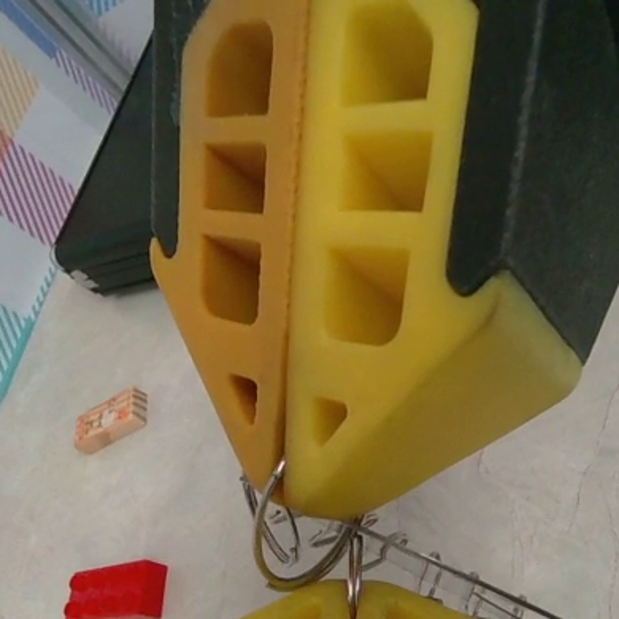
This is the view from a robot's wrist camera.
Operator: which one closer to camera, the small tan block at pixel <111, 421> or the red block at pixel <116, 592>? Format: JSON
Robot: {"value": "red block"}
